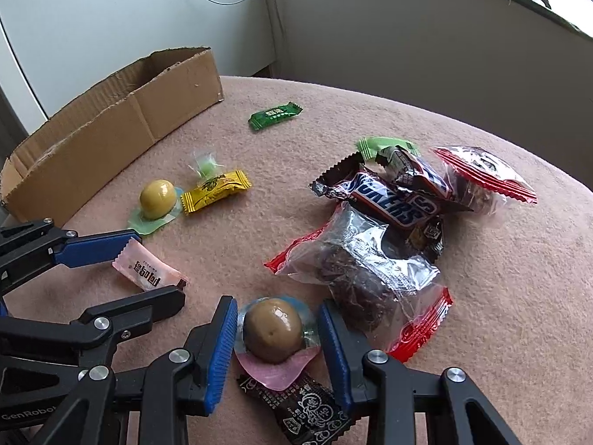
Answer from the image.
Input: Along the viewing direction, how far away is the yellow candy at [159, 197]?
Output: 170 mm
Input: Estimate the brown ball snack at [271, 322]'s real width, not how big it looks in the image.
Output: 26 mm
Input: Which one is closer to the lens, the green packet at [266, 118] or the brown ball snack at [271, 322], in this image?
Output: the brown ball snack
